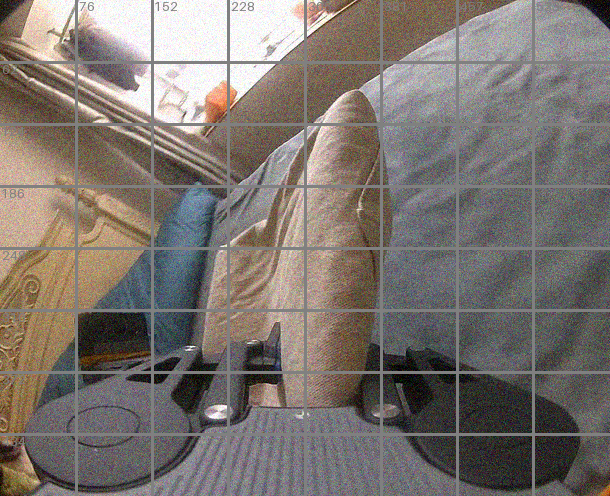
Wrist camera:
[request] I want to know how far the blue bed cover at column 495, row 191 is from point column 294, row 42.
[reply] About 132.1 cm
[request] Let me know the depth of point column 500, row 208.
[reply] About 31.3 cm
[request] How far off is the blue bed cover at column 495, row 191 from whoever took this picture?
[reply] About 32.6 cm
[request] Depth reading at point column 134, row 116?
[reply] About 121.4 cm
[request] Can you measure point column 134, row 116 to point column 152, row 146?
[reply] About 23.2 cm
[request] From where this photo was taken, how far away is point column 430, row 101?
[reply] About 48.3 cm
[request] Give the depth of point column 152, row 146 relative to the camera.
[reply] About 128.5 cm
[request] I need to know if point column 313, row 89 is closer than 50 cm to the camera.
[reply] No
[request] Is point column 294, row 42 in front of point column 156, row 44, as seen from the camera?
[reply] Yes
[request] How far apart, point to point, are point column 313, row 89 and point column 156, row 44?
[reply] About 135.1 cm
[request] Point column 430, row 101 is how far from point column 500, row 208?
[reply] About 31.1 cm
